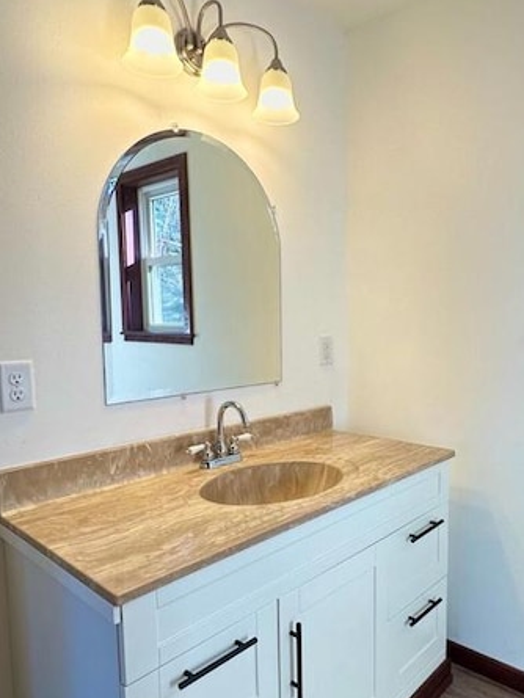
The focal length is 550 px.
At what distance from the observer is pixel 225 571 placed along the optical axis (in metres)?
1.10

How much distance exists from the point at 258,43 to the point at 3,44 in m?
0.84

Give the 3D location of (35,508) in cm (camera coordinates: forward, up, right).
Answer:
(138, -39, -54)

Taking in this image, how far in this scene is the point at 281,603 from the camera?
122cm

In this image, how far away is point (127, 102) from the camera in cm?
156

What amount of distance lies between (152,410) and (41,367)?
0.34 meters

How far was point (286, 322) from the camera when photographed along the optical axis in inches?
79.7

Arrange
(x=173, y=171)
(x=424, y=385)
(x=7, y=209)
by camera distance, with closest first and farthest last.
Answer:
(x=7, y=209)
(x=173, y=171)
(x=424, y=385)

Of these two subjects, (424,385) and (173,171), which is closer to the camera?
(173,171)

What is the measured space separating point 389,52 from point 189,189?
3.18 ft

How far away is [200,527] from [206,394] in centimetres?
63

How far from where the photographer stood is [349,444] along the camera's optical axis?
6.39ft

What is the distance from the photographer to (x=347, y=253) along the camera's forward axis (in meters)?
2.23

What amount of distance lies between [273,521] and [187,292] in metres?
0.82

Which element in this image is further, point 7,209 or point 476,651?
point 476,651

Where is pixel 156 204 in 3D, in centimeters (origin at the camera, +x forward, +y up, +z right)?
(165, 41, -29)

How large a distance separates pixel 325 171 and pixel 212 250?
622 mm

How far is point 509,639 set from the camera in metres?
1.80

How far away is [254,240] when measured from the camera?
194cm

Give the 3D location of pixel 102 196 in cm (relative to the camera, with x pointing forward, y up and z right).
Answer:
(152, 39, -41)

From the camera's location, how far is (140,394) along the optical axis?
5.27 ft

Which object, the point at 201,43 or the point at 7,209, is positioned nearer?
the point at 7,209

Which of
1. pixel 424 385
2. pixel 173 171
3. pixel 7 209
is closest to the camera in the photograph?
pixel 7 209
